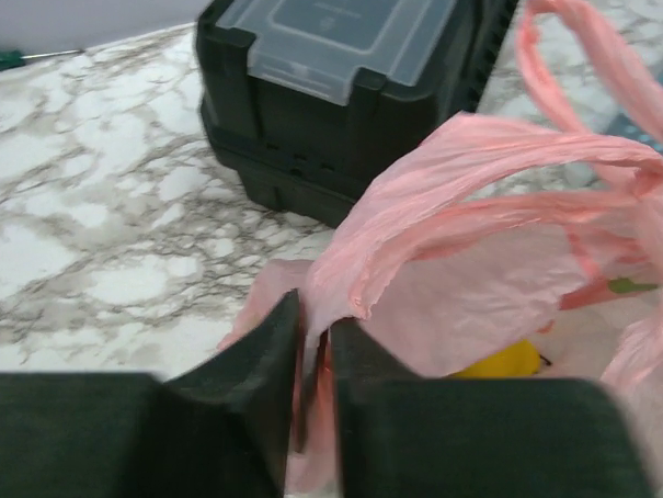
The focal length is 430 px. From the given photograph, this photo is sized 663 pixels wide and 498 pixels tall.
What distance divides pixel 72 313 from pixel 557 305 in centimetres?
42.0

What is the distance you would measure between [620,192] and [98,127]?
0.54 m

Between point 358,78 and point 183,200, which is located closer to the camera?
point 358,78

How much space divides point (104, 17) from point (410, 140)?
1.637ft

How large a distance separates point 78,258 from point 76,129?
175 mm

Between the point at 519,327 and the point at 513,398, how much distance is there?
7.07 inches

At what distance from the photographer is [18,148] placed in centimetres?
50.1

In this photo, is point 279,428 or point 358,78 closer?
point 279,428

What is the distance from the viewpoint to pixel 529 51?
0.21 meters

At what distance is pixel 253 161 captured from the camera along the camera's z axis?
356 millimetres

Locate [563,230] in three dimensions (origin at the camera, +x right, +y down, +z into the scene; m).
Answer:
(0.104, -0.008, 0.191)

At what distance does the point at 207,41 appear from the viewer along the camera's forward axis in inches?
11.22

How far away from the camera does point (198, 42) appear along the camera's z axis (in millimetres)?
291

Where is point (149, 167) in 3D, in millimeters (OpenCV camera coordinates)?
(-208, -93, 488)

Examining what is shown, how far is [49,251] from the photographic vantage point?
0.44m

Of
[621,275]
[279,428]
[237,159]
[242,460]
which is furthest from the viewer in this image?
[237,159]

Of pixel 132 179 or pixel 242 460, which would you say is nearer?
pixel 242 460

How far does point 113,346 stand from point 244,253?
0.15m

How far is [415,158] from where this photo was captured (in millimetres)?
158

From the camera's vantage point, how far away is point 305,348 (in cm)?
12.6

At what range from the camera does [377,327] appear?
0.606ft

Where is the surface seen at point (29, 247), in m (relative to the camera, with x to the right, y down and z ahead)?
(-0.317, -0.002, 0.446)

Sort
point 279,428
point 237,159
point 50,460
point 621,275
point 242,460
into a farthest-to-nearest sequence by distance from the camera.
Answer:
point 237,159 → point 621,275 → point 279,428 → point 242,460 → point 50,460
